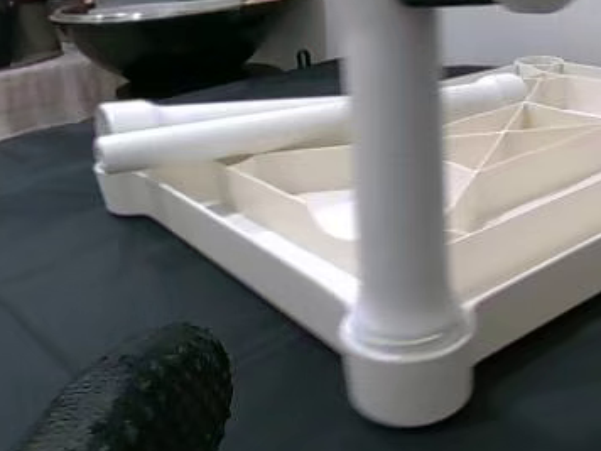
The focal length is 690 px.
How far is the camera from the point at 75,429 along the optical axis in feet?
0.228

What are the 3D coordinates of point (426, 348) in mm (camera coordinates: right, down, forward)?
(46, 45, 249)

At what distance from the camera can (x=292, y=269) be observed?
329 mm

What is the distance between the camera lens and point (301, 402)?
0.935 feet

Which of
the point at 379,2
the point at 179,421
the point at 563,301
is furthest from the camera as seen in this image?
the point at 563,301

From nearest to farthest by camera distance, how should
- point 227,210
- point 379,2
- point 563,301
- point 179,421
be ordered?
point 179,421, point 379,2, point 563,301, point 227,210

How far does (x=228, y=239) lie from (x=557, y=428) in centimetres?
20.8

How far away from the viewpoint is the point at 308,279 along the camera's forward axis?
31.8 centimetres

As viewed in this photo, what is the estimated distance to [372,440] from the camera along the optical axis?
0.259 m

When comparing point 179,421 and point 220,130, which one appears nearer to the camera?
point 179,421

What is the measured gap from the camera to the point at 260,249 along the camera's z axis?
0.355 m

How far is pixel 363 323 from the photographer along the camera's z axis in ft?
0.841

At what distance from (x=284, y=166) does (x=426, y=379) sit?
0.263 metres

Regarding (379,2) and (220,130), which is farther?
(220,130)

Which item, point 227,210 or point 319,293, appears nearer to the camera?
point 319,293

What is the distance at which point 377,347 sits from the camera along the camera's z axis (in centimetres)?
25.3

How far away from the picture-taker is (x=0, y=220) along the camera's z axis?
0.540m

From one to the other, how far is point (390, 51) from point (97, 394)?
0.166m

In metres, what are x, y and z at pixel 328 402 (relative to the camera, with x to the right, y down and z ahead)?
(0.011, 0.073, 0.282)

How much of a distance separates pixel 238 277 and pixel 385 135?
18.8 cm

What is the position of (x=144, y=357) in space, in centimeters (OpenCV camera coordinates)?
(-1.8, 1.5, 8.3)

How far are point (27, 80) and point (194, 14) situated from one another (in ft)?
1.119

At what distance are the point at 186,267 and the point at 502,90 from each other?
30.6 centimetres
